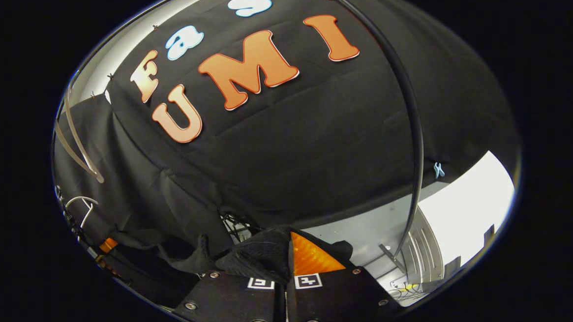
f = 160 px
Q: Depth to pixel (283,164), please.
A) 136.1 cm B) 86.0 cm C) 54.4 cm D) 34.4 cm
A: B
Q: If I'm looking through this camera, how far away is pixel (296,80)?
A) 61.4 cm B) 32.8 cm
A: A
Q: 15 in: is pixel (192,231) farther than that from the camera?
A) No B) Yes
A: B
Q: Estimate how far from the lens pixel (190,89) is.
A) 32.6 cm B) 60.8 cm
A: B
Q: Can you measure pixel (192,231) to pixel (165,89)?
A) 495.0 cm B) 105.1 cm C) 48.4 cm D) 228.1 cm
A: B
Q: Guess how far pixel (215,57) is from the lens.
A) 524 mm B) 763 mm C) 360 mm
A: A
